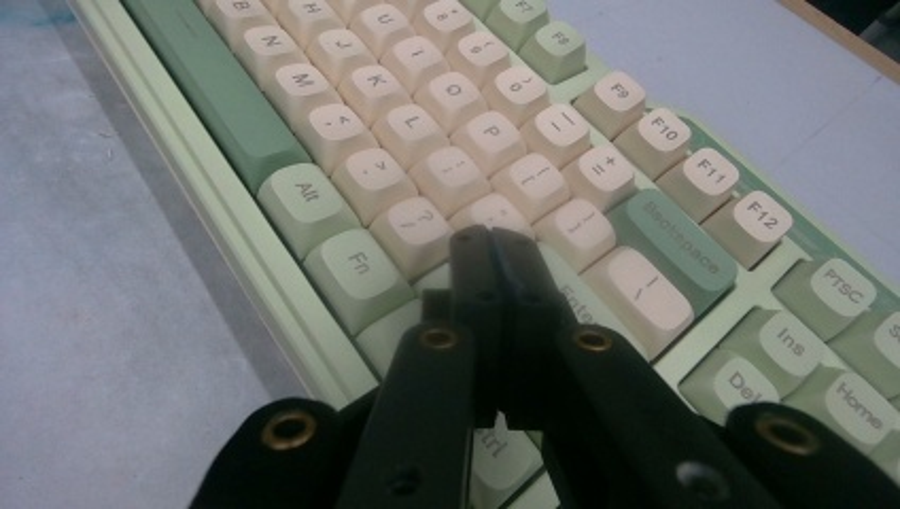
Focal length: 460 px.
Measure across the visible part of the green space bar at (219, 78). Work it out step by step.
Actual size ≈ 1.7 cm
Edge pixels: (190, 100), (238, 65)
Apparent size = √((238 - 190)² + (100 - 65)²) = 59 px
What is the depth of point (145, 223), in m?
0.130
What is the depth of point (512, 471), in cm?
8.1
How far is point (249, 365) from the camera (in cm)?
11.7
